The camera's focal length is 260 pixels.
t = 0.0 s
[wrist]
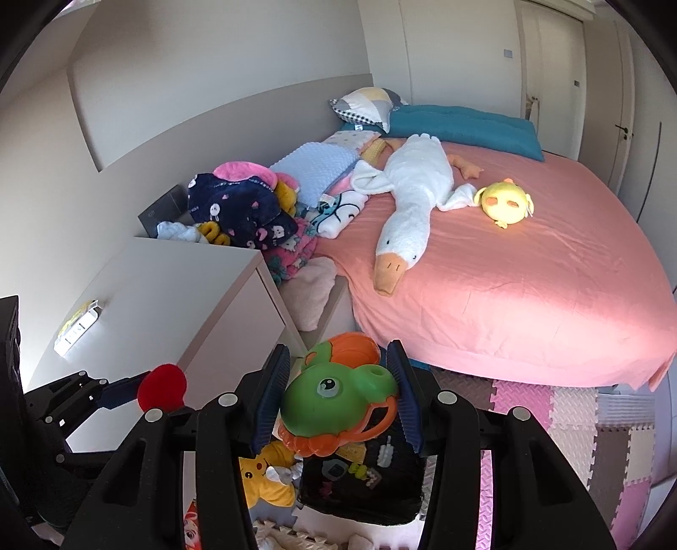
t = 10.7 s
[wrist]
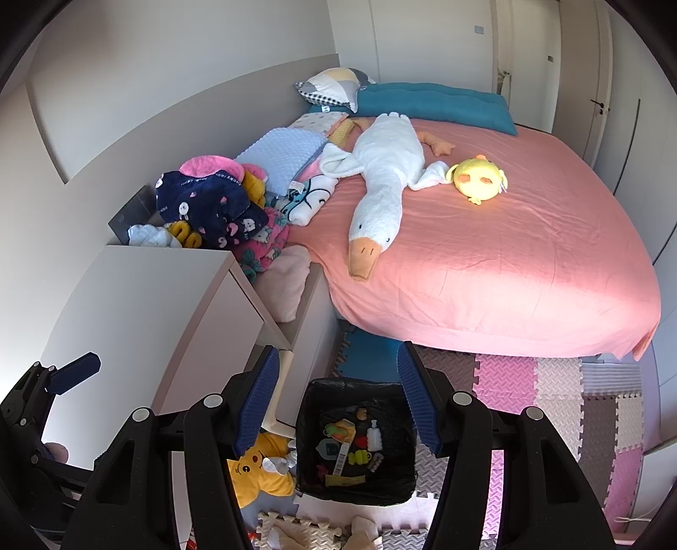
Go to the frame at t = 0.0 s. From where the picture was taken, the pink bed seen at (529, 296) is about 23 inches away.
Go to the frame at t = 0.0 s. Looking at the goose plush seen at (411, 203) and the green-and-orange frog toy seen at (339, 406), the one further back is the goose plush.
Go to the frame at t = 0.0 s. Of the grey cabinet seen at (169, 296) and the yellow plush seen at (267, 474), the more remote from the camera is the yellow plush.
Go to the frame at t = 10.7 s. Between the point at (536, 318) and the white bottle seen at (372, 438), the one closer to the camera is the point at (536, 318).
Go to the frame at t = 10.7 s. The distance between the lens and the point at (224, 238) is 22 inches.
